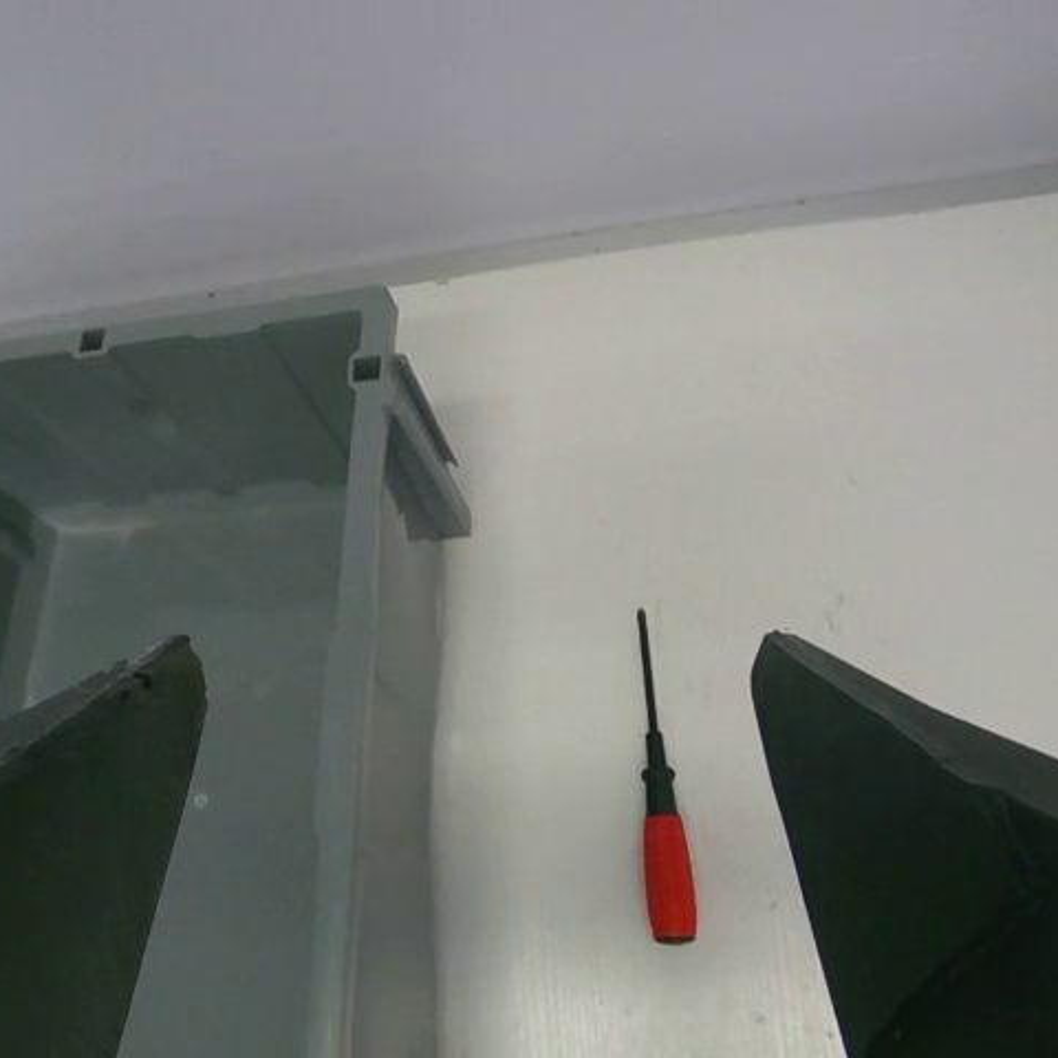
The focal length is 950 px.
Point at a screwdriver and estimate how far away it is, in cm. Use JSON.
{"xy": [664, 838], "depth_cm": 44.1}
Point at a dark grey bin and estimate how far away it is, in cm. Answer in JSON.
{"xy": [87, 494], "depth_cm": 57.3}
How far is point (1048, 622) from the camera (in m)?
0.465
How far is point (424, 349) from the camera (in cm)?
61.0
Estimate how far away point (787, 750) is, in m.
0.133
